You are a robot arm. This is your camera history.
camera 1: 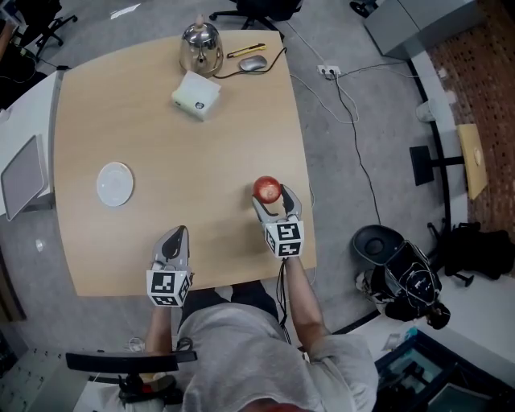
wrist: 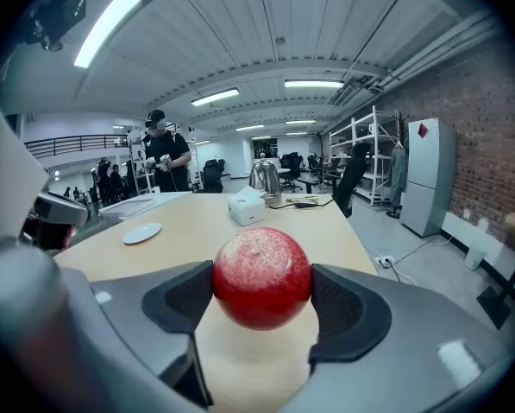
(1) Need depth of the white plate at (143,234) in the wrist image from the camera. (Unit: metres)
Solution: 0.39 meters
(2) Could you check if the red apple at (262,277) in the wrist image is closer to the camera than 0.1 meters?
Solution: Yes
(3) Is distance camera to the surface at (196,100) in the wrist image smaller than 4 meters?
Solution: Yes
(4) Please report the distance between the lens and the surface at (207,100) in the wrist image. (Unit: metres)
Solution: 2.28 meters
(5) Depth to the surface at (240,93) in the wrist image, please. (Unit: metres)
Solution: 2.74 meters
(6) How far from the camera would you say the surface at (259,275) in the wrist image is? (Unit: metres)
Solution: 0.07 meters
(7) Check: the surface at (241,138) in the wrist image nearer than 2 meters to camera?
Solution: No
